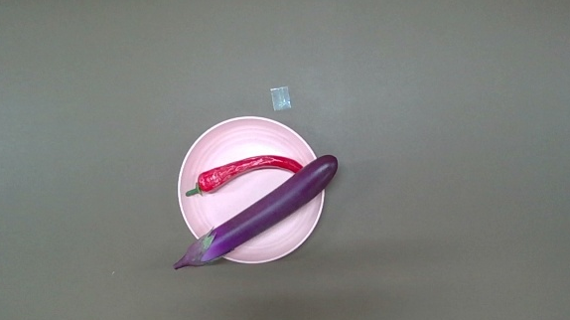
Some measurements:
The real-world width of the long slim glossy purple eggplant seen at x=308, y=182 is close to 3.6 centimetres.
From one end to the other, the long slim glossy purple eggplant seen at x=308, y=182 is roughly 24.0 centimetres.
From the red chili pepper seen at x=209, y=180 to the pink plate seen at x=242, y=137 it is 7.4 centimetres.
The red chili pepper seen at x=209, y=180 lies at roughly 52.1 centimetres from the camera.
